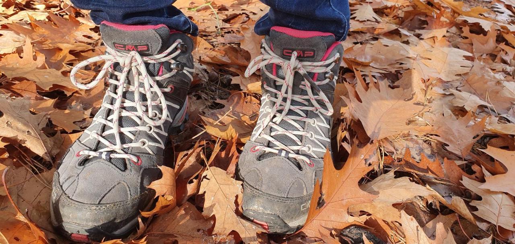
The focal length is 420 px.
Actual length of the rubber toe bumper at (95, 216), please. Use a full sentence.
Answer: The overall length of the rubber toe bumper at (95, 216) works out to 0.091 m.
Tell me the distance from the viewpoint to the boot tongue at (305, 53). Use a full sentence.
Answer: Looking through the camera, the boot tongue at (305, 53) is about 0.510 m away.
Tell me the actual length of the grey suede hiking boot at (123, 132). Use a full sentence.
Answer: The estimate for the length of the grey suede hiking boot at (123, 132) is 0.269 m.
